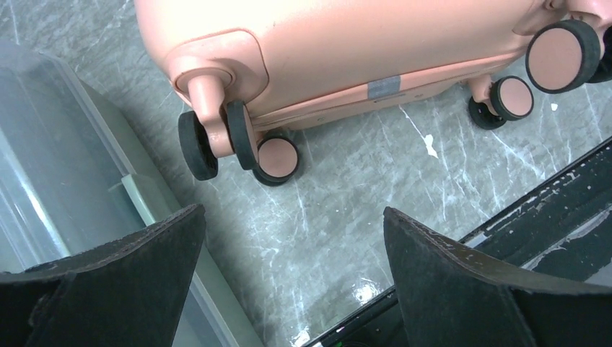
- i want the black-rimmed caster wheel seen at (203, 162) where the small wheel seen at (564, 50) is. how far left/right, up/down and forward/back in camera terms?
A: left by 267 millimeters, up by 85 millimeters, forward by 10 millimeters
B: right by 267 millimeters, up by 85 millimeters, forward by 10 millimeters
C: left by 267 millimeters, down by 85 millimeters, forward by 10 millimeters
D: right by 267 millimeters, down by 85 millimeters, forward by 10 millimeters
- B
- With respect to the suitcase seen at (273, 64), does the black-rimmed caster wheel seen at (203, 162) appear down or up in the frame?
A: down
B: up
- A
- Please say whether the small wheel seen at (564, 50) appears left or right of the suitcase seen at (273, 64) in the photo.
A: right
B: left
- A
